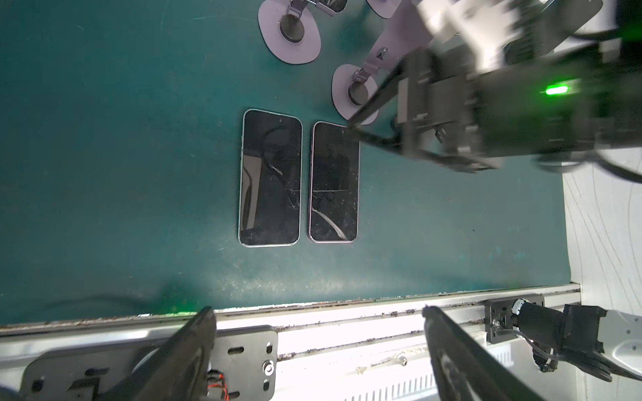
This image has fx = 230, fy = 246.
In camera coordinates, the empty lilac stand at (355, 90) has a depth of 32.4 cm.
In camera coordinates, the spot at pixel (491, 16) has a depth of 17.2 cm.
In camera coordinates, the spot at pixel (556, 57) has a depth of 12.3 cm.
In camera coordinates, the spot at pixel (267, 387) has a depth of 24.7 cm.
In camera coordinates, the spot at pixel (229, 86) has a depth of 25.5 cm.
